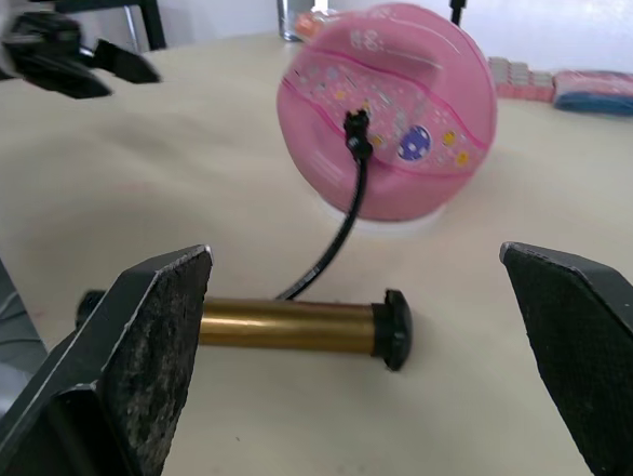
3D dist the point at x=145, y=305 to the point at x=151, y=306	0.2 cm
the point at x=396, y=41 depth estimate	29.1 cm
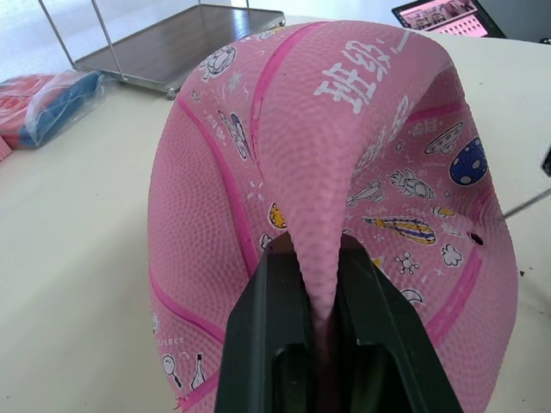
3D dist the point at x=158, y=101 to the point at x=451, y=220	37.6 cm
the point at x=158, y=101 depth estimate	41.5 cm
